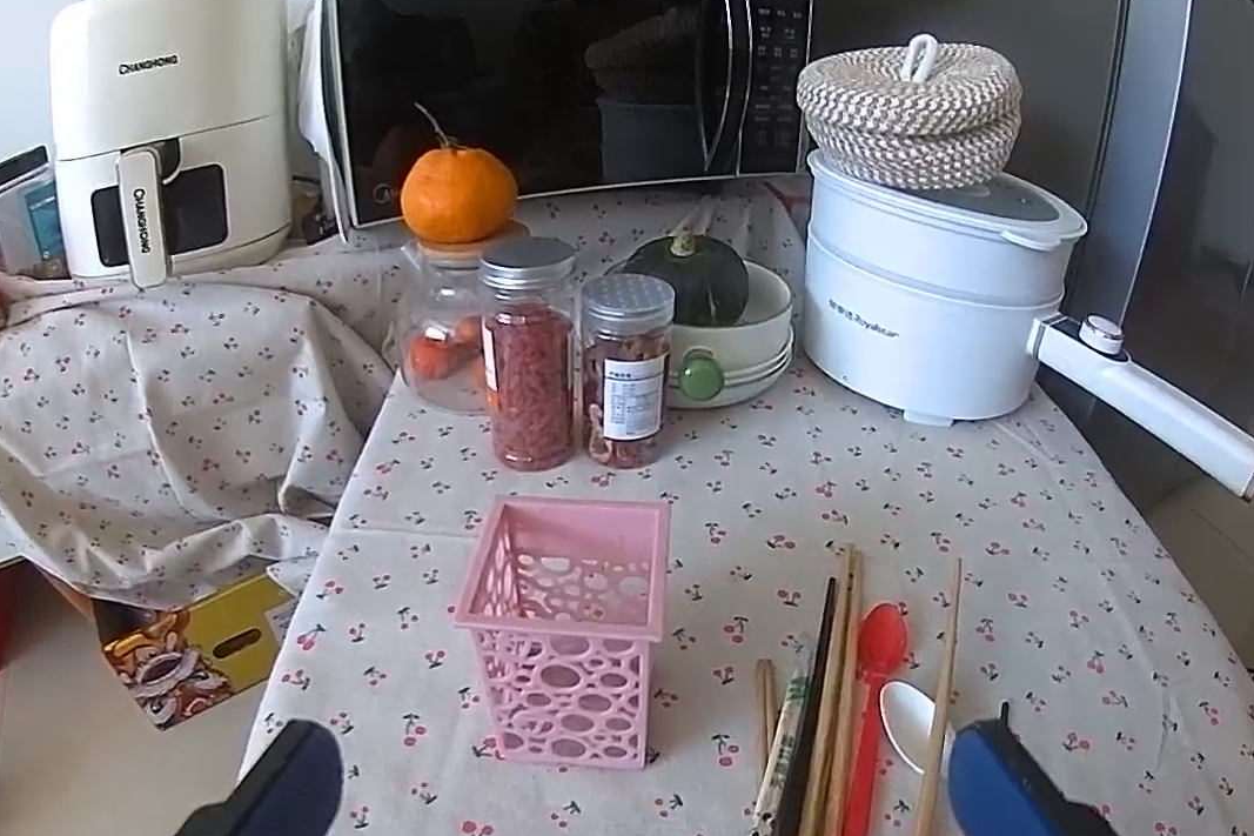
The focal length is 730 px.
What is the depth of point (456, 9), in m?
0.454
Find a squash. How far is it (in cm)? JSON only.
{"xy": [454, 195], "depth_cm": 44.5}
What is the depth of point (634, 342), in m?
0.438
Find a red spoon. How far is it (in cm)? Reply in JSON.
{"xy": [885, 630], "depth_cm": 37.9}
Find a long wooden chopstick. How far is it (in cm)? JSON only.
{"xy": [944, 689], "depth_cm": 34.9}
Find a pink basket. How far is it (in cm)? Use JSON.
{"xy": [565, 588], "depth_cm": 34.0}
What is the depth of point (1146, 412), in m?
0.423
